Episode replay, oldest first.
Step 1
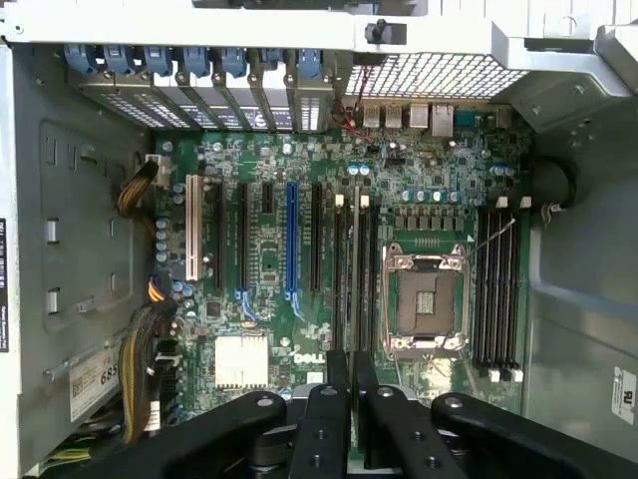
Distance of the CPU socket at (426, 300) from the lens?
33.9 cm
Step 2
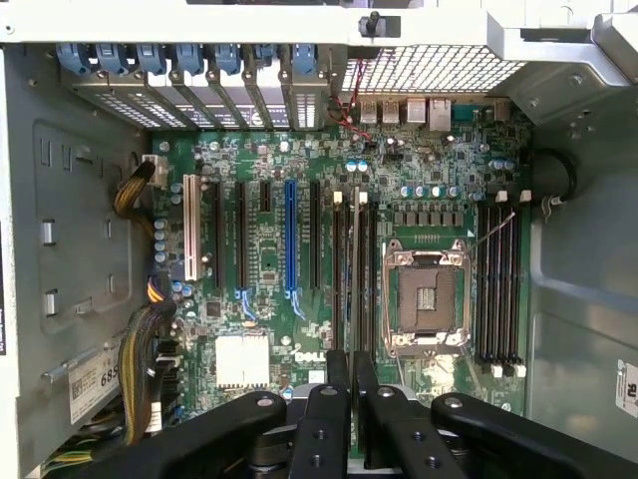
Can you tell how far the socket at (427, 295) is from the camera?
33.7 cm
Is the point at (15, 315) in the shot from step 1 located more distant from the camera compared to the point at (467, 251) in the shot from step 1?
No
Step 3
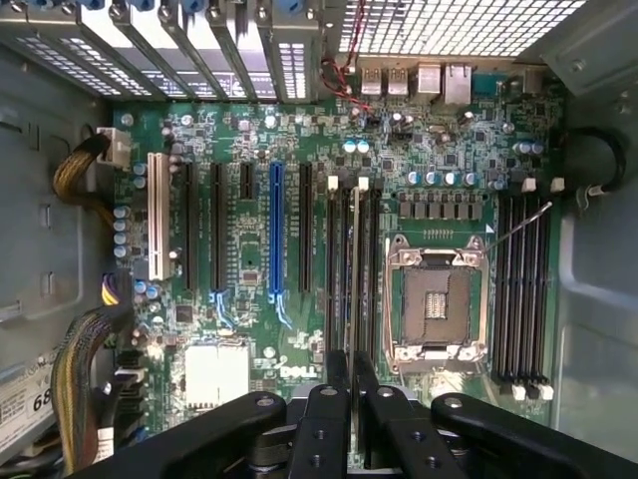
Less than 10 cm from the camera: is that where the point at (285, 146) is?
No
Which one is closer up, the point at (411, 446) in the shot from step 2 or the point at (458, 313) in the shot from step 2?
The point at (411, 446) in the shot from step 2
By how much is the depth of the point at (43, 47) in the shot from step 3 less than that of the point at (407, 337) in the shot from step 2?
15.2 cm
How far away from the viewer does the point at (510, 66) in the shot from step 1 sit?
19.9 cm
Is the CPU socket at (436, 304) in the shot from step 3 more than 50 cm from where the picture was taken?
No
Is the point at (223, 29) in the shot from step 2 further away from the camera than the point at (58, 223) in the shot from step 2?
No
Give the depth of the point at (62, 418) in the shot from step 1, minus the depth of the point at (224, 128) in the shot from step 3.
-5.1 cm
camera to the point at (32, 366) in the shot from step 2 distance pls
19.8 cm
